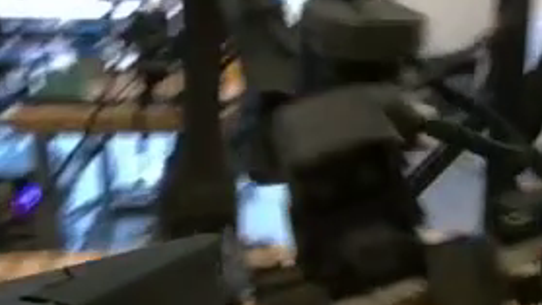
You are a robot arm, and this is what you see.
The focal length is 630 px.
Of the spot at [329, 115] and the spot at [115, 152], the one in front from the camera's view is the spot at [329, 115].
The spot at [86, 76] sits 2.23 m from the camera.
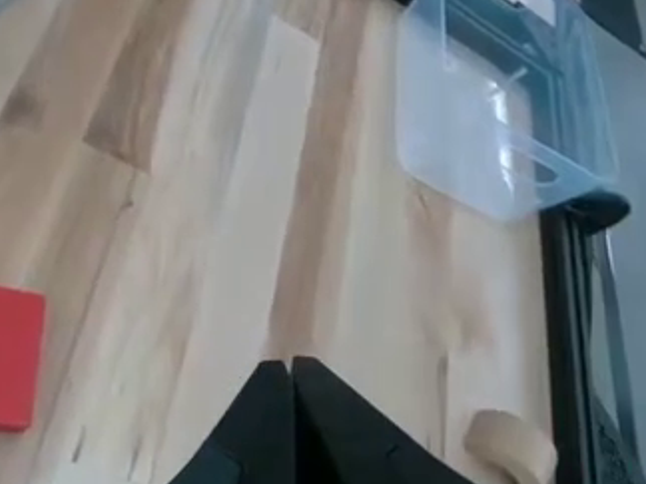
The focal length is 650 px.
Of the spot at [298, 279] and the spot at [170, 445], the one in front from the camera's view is the spot at [170, 445].
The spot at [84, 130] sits 0.34 m from the camera.
